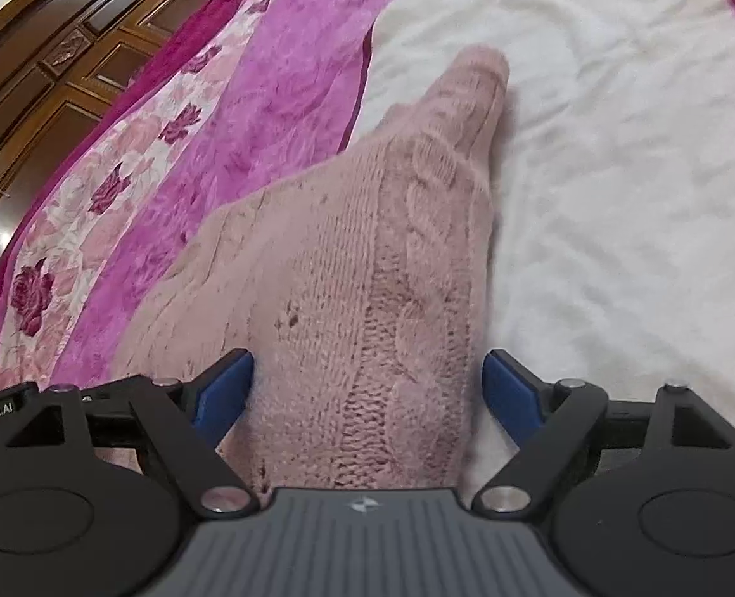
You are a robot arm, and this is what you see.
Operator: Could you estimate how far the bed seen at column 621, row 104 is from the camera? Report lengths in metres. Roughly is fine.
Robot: 0.18
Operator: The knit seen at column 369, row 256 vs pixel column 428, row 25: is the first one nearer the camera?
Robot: yes
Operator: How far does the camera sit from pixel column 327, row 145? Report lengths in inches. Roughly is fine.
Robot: 15
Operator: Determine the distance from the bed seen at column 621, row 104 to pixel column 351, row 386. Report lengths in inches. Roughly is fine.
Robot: 7
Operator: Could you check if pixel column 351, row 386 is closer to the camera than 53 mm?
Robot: no
